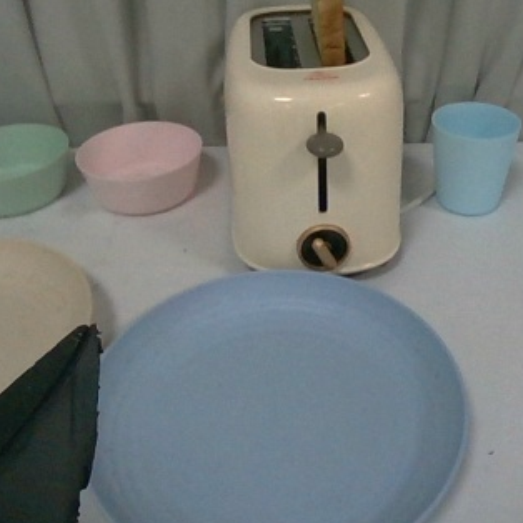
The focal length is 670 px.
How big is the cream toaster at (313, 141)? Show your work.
Physical span ≈ 18.6 cm
Opposite edges: (313, 35), (313, 268)
Span in pixels = 268 - 35 = 233 px
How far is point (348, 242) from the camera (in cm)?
49.5
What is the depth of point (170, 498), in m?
0.357
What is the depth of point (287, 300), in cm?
48.5
